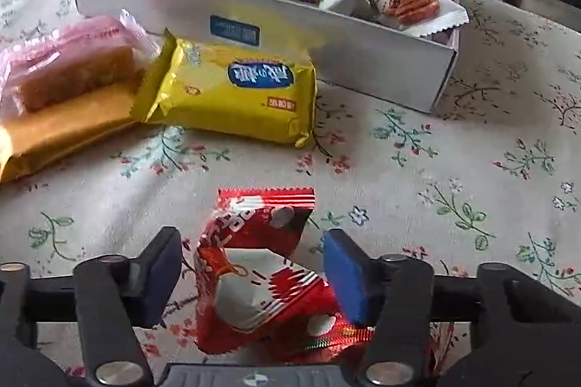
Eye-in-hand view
the red wrapper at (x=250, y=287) is the destination; in depth from the camera, the yellow packet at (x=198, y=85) goes closer
The red wrapper is the target; the vertical direction the yellow packet needs to travel in the image is down.
To reach the horizontal middle of the picture, the yellow packet must slide right.
